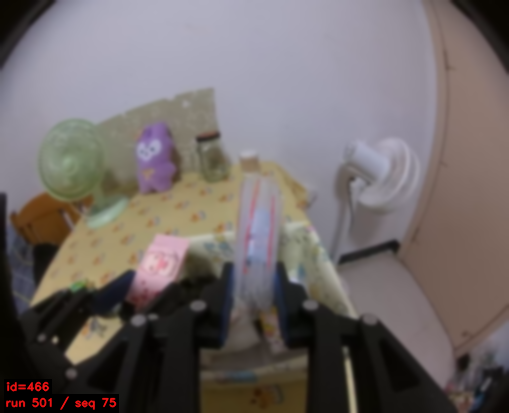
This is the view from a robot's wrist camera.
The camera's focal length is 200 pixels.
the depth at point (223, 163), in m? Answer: 0.538 m
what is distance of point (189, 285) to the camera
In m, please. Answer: 0.224 m
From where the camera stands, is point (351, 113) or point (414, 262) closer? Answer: point (351, 113)
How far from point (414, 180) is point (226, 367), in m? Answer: 0.641 m
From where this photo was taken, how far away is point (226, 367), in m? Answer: 0.167 m
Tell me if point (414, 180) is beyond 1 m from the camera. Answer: no
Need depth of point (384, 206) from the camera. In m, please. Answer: 0.510 m
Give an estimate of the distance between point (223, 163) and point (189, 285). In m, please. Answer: 0.396 m
